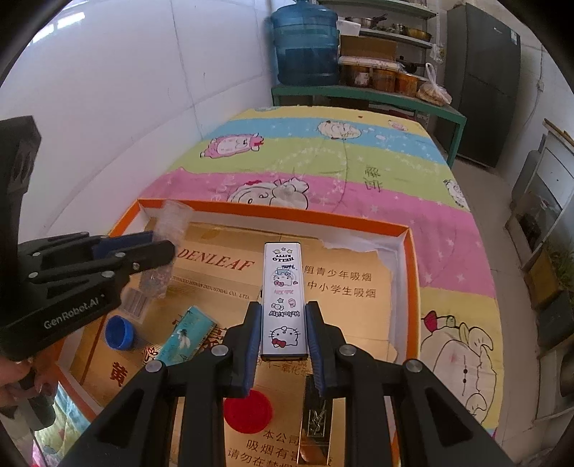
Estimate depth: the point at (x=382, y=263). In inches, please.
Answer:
~6.9 inches
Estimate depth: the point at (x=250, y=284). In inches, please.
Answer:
~6.9 inches
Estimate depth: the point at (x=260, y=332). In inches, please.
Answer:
~4.3 inches
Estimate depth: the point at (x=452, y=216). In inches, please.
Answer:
~8.4 inches
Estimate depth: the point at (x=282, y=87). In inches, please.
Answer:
~28.1 inches
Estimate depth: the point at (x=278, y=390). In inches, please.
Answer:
~4.9 inches
